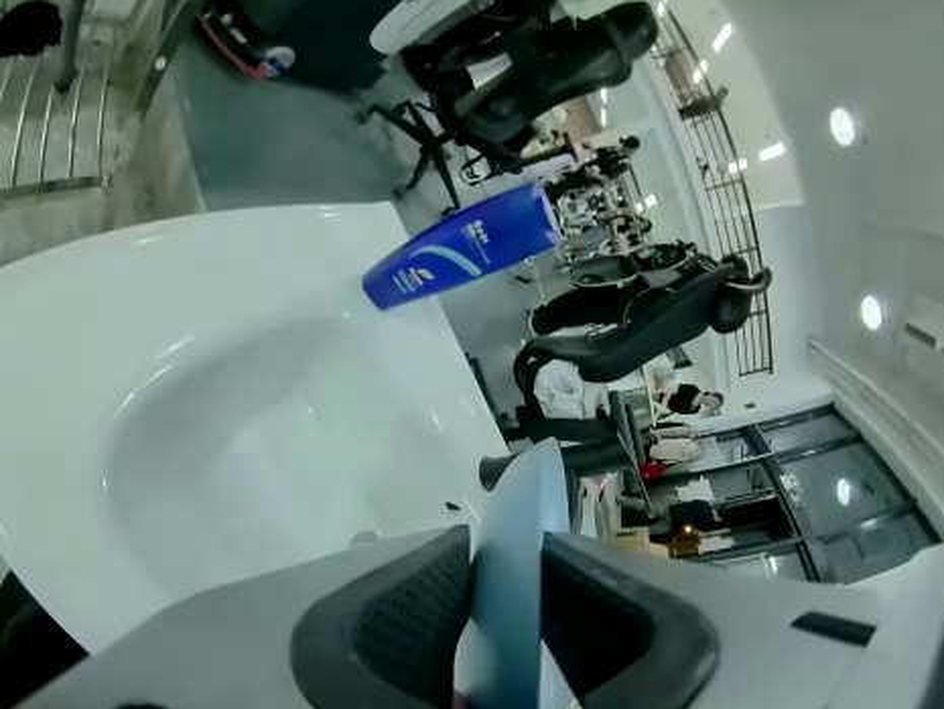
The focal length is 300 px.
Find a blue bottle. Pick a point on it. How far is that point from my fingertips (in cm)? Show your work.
Where the fingertips would meet: pixel (515, 524), depth ≈ 11.0 cm
Blue bottle: pixel (508, 226), depth ≈ 20.4 cm
Forward = object depth − fingertip depth = 20.4 − 11.0 = 9.4 cm
Right of the fingertips ≈ 0.2 cm
Down from the fingertips ≈ -16.6 cm
Total distance = √(forward² + right² + down²) = √(9.4² + 0.2² + (-16.6)²) = 19.1 cm
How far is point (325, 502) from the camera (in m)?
0.214
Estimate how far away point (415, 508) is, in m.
0.300
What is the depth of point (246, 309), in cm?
16.9
